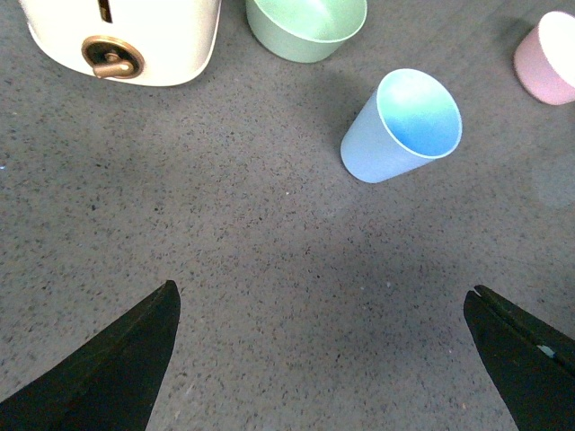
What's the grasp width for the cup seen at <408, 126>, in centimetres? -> 9.7 cm
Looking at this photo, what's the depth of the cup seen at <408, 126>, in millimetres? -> 321 mm
